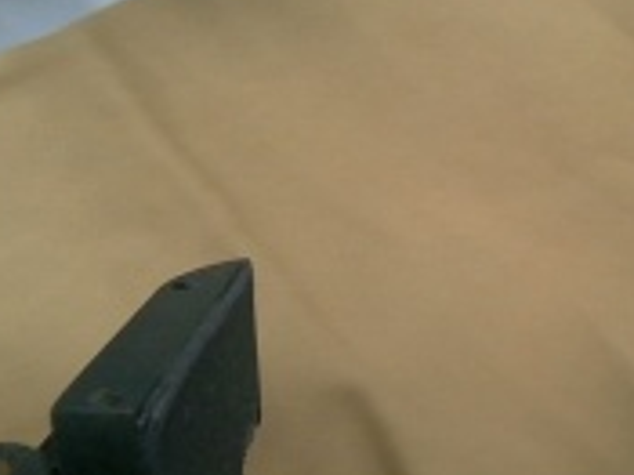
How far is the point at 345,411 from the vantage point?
145mm

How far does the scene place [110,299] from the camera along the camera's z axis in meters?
0.168

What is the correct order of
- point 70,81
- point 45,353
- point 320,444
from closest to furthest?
point 320,444 → point 45,353 → point 70,81

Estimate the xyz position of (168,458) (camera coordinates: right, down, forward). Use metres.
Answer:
(-0.012, 0.019, 0.068)

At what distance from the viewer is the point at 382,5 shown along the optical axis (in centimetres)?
18.0

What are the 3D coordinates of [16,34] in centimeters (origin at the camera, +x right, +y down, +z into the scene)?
(-8.3, -5.7, 23.8)

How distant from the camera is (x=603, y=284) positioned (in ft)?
0.471

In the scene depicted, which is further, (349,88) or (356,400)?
(349,88)

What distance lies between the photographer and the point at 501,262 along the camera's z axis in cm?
15.1

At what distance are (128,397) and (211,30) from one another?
138 mm

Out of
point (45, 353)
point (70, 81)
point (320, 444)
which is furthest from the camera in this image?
point (70, 81)

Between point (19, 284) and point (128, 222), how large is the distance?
0.083 ft

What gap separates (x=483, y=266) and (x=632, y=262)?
0.028 meters

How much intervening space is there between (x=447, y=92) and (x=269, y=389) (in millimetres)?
72

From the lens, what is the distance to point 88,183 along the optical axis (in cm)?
18.1

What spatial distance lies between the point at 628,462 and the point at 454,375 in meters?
0.034

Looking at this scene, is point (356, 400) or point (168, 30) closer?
point (356, 400)

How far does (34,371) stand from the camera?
0.534 ft

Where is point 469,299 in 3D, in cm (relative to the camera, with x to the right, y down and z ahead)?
(3.0, 1.2, 15.0)

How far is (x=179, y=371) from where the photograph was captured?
73 mm

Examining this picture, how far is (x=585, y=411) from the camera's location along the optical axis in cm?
13.5

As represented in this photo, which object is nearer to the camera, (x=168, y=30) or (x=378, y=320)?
(x=378, y=320)

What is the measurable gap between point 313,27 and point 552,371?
9.5cm
